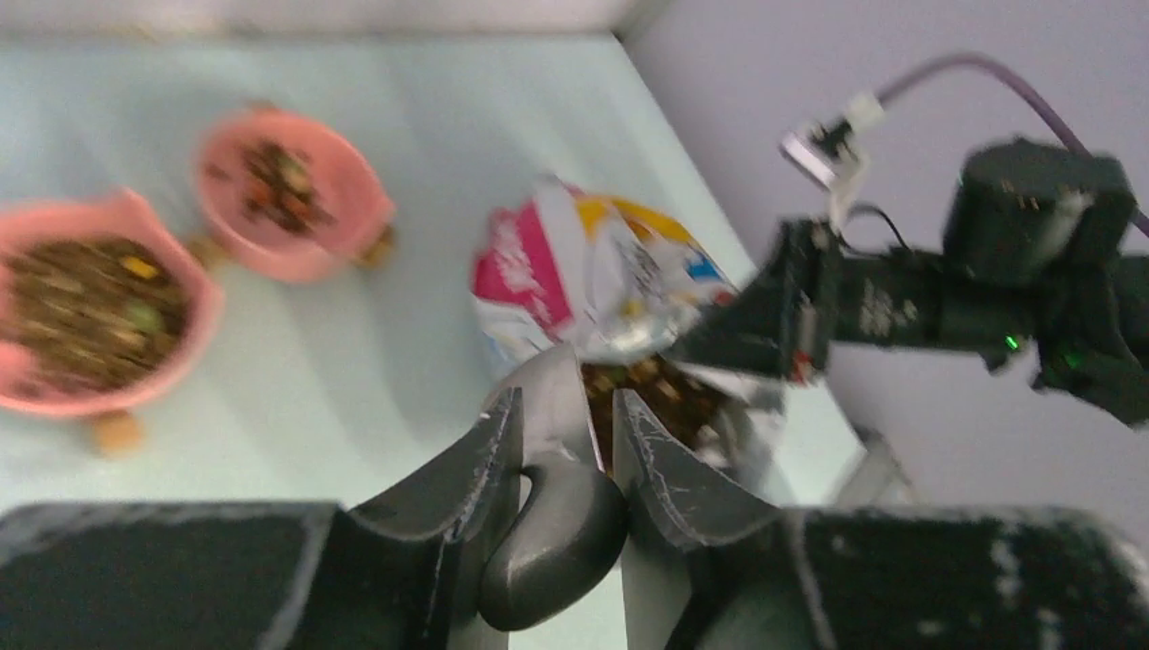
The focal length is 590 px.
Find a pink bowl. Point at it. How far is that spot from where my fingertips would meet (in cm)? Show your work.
Where the fingertips would meet: pixel (572, 400), depth ~ 14.9 cm
Pink bowl: pixel (293, 257), depth ~ 40.0 cm
Forward = object depth - fingertip depth = 40.0 - 14.9 = 25.1 cm
Right of the fingertips ~ -19.5 cm
Down from the fingertips ~ -6.6 cm
Total distance = sqrt(forward**2 + right**2 + down**2) = sqrt(25.1**2 + (-19.5)**2 + (-6.6)**2) = 32.5 cm
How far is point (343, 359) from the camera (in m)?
0.458
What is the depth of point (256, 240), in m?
0.426
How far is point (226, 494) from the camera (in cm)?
38.0
